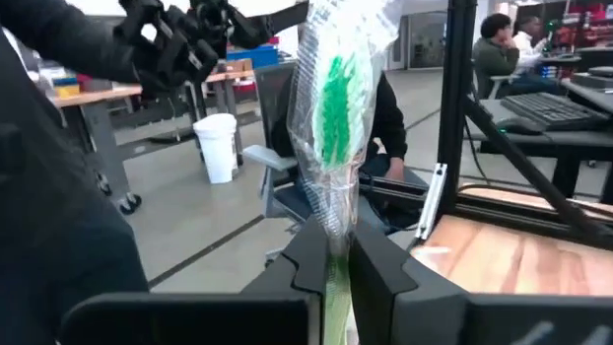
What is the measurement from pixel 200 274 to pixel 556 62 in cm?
348.2

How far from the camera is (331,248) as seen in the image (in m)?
0.09

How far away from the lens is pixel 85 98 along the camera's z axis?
220.0 centimetres

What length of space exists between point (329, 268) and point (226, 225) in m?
2.36

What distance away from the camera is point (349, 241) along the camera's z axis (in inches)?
3.51

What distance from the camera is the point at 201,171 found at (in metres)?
3.47

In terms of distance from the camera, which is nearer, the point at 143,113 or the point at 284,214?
the point at 284,214

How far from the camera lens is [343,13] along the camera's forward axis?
8.4 cm

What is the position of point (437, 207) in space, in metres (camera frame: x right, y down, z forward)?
(0.247, 0.066, 0.604)

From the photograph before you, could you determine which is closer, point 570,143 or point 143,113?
point 570,143

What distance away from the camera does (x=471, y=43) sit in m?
0.54

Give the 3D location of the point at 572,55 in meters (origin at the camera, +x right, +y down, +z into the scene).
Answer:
(2.370, -1.042, 2.834)

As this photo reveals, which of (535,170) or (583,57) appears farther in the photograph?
(583,57)

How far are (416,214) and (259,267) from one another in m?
1.35

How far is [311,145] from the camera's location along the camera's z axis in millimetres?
90

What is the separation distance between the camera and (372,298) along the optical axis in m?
0.07

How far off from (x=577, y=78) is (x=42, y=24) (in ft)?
4.93

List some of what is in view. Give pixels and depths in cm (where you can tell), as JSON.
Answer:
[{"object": "green bristles", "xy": [334, 103], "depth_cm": 8.5}, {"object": "seated person", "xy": [503, 49]}]
